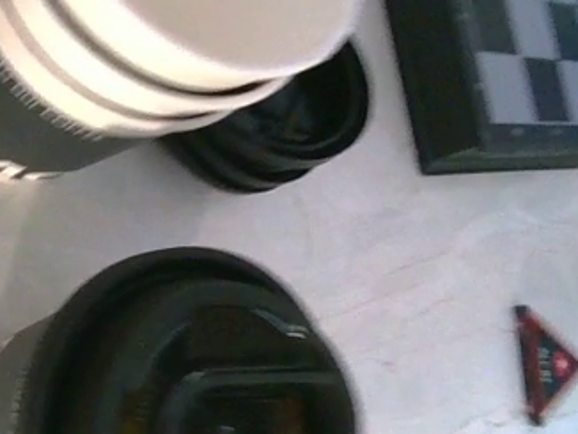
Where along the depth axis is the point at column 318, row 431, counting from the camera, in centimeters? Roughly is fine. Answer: The point at column 318, row 431 sits about 17 cm away.
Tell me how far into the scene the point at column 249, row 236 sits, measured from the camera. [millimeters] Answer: That's 327 mm.
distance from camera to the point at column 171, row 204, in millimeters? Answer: Estimated at 303 mm.
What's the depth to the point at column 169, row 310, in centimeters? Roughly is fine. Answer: Roughly 15 cm from the viewpoint.
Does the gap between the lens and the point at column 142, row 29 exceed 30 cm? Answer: no
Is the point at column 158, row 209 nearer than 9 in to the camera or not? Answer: no
